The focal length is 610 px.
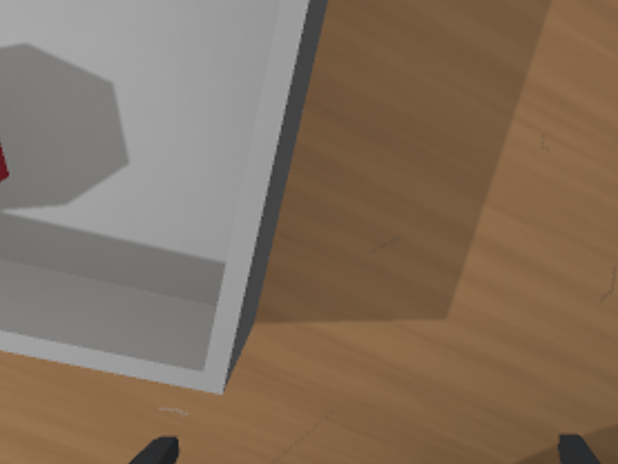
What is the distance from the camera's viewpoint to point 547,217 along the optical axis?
149 millimetres

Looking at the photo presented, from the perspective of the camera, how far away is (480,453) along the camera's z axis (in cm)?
18.5

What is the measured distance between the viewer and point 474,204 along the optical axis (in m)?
0.15

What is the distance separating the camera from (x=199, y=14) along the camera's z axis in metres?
0.14

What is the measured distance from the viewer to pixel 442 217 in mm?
154
